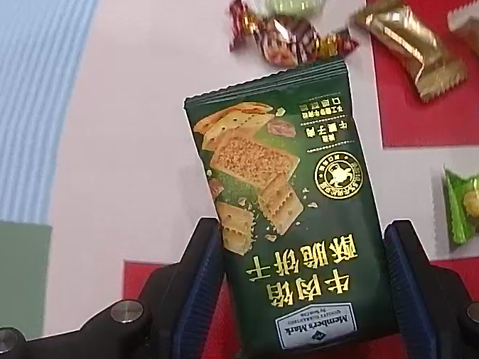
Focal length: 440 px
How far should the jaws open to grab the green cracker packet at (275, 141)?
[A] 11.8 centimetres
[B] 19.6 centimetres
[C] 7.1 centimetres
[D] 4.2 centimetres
[D] 4.2 centimetres

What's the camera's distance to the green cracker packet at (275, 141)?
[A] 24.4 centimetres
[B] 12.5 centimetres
[B] 12.5 centimetres

